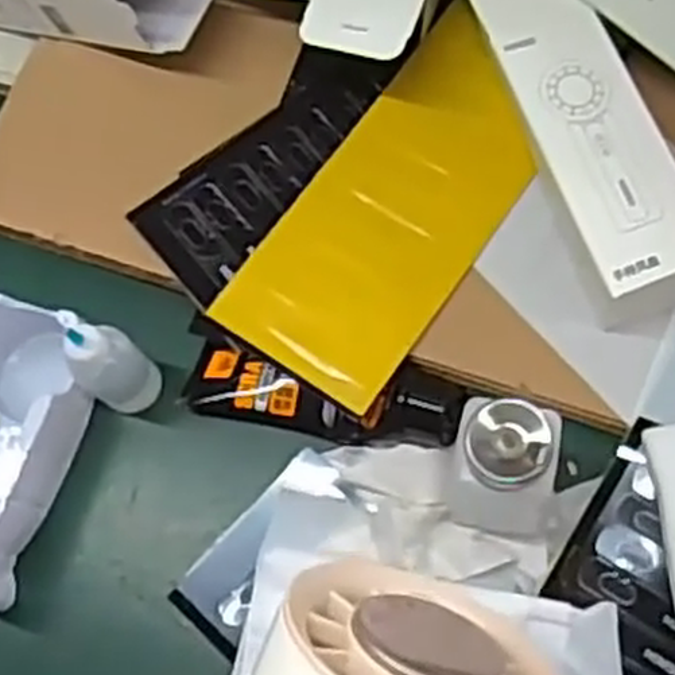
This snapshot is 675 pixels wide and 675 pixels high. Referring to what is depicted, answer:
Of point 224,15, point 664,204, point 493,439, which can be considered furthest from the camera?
point 224,15

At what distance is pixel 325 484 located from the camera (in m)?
0.603

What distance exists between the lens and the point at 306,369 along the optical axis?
59.0cm

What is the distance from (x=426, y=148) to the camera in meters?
0.620

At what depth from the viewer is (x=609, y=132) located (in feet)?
1.808

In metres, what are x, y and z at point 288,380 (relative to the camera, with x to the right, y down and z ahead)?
(-0.026, 0.024, 0.601)

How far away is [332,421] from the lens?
1.975 feet

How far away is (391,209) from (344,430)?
0.130 m

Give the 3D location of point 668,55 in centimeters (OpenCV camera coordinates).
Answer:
(18.7, -15.9, 57.2)

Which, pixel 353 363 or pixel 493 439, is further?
pixel 353 363

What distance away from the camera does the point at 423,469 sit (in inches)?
23.08

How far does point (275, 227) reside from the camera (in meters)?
0.616

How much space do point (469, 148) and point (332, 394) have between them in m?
0.167

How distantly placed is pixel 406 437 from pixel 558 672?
148 mm

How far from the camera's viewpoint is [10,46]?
73.4 cm

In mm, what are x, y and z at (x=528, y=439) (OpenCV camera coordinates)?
(88, 47, 475)

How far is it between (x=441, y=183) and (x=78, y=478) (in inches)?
10.65

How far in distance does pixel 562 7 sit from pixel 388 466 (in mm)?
277

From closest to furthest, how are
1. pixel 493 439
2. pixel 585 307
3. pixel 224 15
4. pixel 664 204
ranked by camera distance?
pixel 493 439, pixel 664 204, pixel 585 307, pixel 224 15

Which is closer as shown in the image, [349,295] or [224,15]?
[349,295]

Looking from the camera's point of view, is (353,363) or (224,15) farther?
(224,15)

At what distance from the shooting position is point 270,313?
594mm

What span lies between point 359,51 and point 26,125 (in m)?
0.221
